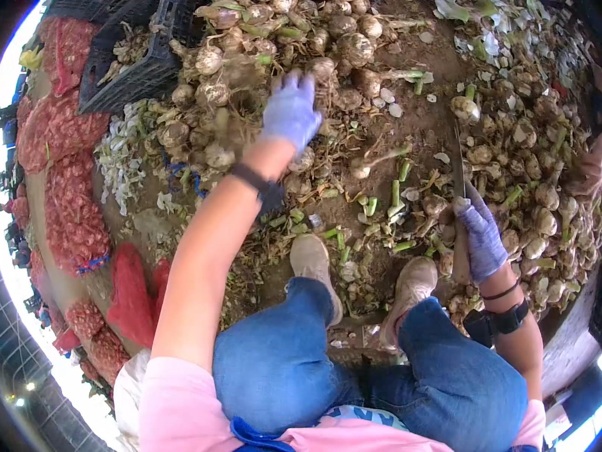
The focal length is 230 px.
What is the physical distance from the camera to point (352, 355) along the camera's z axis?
0.443m

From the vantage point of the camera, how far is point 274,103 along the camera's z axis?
30.5 cm

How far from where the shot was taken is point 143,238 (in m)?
0.748

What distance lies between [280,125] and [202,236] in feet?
0.588

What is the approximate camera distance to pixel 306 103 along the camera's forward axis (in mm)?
296

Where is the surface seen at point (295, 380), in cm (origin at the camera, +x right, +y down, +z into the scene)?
(-0.6, 13.4, 16.7)

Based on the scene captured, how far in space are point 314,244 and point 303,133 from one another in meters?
0.287

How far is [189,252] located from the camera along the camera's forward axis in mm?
239

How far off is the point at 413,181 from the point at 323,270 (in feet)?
0.920

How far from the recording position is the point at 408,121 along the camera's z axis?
413mm

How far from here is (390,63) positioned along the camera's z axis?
0.376 m

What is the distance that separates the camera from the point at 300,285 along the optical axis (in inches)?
16.86

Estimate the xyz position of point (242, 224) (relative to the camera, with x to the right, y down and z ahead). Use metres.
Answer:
(-0.073, -0.002, 0.282)

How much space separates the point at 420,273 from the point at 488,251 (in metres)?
0.269

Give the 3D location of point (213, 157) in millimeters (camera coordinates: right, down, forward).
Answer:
(-174, -134, 418)

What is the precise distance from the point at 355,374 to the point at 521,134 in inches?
23.03

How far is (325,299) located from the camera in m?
0.444

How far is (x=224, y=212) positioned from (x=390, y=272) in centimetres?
43.6
